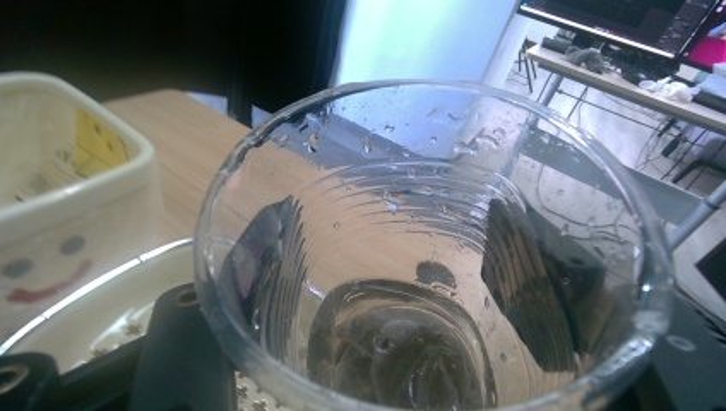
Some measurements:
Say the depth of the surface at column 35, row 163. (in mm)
317 millimetres
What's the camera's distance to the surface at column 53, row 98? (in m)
0.294 metres
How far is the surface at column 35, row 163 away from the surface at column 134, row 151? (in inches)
5.1 inches
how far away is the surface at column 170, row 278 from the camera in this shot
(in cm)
21.8 centimetres
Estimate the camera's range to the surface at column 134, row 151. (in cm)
26.3 centimetres
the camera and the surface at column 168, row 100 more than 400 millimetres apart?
yes
